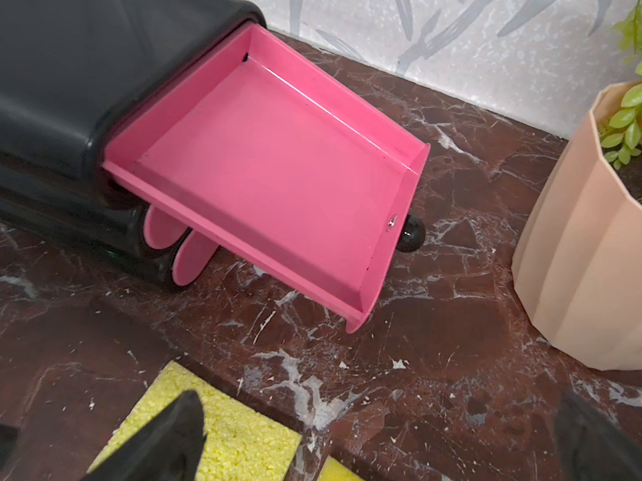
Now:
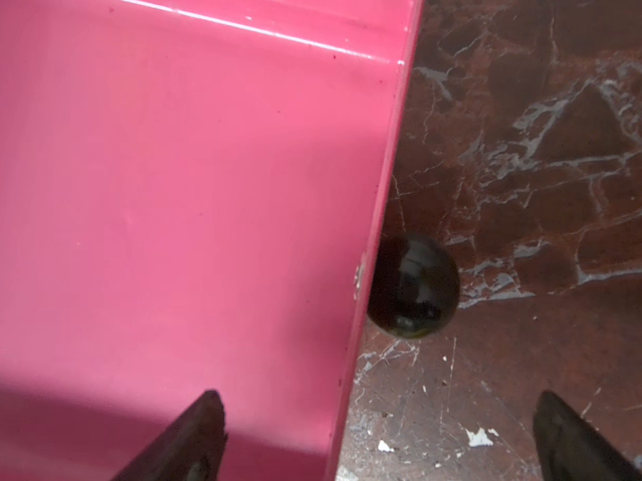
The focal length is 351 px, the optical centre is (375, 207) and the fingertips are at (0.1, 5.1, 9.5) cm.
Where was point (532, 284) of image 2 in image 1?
[433, 294]
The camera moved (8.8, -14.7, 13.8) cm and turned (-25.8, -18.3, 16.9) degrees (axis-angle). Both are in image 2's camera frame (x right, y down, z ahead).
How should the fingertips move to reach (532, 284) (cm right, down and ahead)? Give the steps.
In image 1: (433, 294)
Lens distortion: small
Without the rotation = (433, 294) rotated by (25.8, 18.3, -16.9) degrees = (561, 93)
Disparity in y = 93 − 284 = -191 px
Pixels from centre = 93 − 207 = -114 px
Depth = (focal length × move down − pixels from centre × move ahead) ÷ disparity = (351 × (-14.7) − (-114) × 13.8) ÷ (-191) = (-5159.7 − (-1573.2)) ÷ (-191) = -3586.5 ÷ (-191) = 18.8 cm
Right of the camera ≈ 8.4 cm
Down from the camera ≈ 3.9 cm
Offset = (right, down, depth) − fingertips = (8.4, 3.9, 18.8) − (0.1, 5.1, 9.5) = (8.3, -1.2, 9.3) cm
Between the fingers? no
